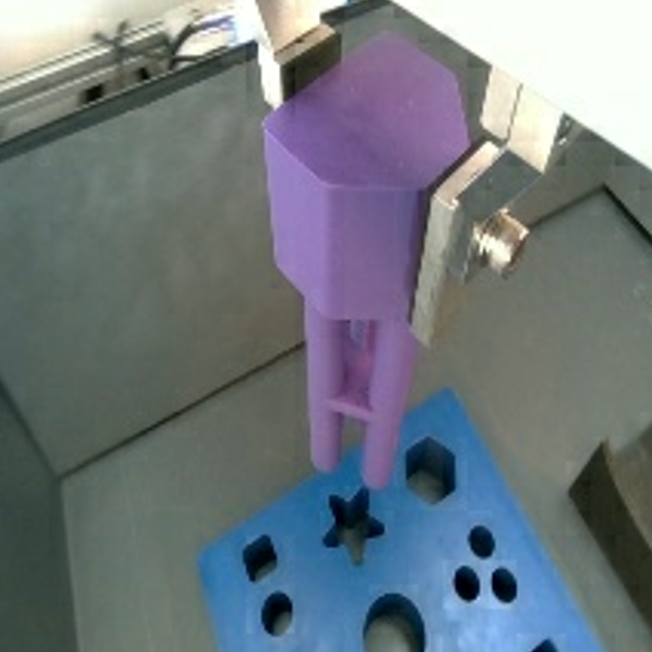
camera range to the star cut-out at 352,524: 40 centimetres.
distance from the board at 416,607 to the star cut-out at 352,524: 8 centimetres.
foreground pick, pixel 53,395 vs the board at 416,607: The board at 416,607.
Euclidean pixel 1,75–pixel 469,210: 94 centimetres.
proximity winner pixel 515,545 vs pixel 444,232: Pixel 444,232.
pixel 143,382 z distance from camera: 45 centimetres.
extra camera distance pixel 210,447 compared to pixel 469,210: 34 centimetres.
est. distance pixel 53,395 to pixel 444,232: 42 centimetres.
